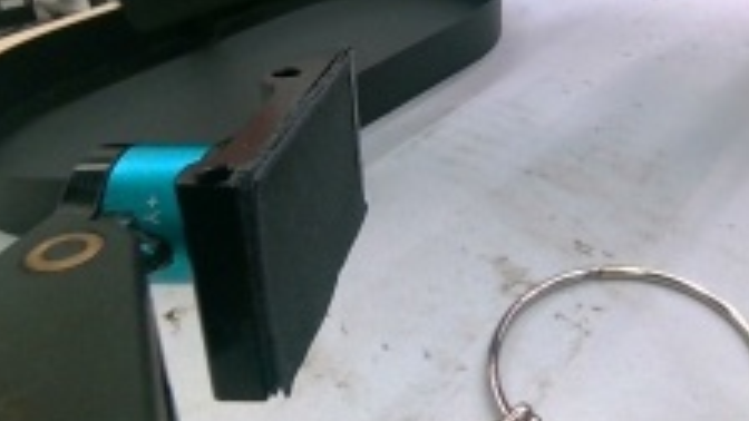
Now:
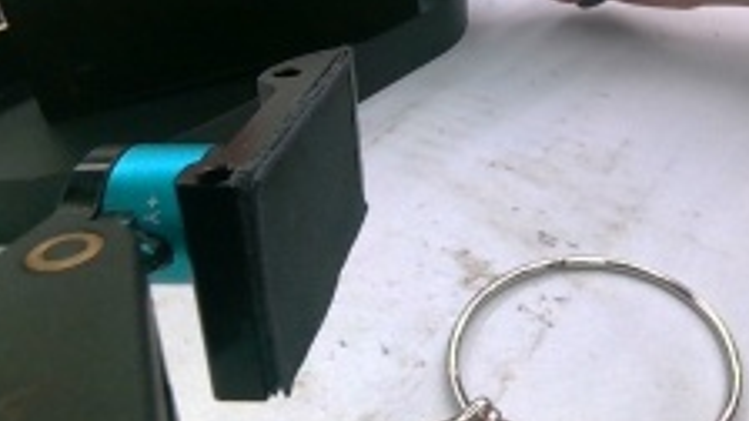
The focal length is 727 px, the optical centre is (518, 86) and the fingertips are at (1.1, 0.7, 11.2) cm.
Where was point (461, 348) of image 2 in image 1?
[500, 355]
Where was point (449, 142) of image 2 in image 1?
[486, 149]
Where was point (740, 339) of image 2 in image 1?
out of view
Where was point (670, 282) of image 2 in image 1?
[704, 293]
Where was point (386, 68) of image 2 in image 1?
[419, 74]
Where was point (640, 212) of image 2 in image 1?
[675, 222]
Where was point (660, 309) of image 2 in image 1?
[695, 319]
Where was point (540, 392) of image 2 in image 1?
[578, 399]
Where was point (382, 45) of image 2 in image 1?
[414, 50]
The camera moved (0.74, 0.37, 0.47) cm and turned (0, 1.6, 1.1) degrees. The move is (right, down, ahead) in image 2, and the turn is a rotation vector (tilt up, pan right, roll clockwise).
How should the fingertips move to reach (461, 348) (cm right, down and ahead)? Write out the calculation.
Same point in image 1: (500, 355)
Lens distortion: small
With the camera's turn undone = (500, 355) rotated by (0, -1.6, -1.1) degrees = (485, 356)
Parallax in x = 485 − 461 = 24 px
Pixels from centre = 485 − 518 = -33 px
Depth = (focal length × move right − pixels from centre × move ahead) / parallax = (727 × 0.74 − (-33) × 0.47) / 24 = (537.98 − (-15.51)) / 24 = 553.49 / 24 = 23.1 cm
Right of the camera = (x − centre x) × depth / focal length = (461 − 518) × 23.1 / 727 = -1.8 cm
Down from the camera = (y − centre y) × depth / focal length = (348 − 86) × 23.1 / 727 = 8.3 cm
Offset = (right, down, depth) − fingertips = (-1.8, 8.3, 23.1) − (1.1, 0.7, 11.2) = (-2.9, 7.6, 11.9) cm
Between the fingers? no
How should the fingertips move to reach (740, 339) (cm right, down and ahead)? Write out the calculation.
Same point in image 1: out of view, so can't triangulate
Depth ≈ 22.9 cm
Right of the camera = (x − centre x) × depth / focal length = (740 − 518) × 22.9 / 727 = 7.0 cm
Down from the camera = (y − centre y) × depth / focal length = (339 − 86) × 22.9 / 727 = 8.0 cm
Offset = (right, down, depth) − fingertips = (7.0, 8.0, 22.9) − (1.1, 0.7, 11.2) = (5.9, 7.3, 11.7) cm
Between the fingers? no
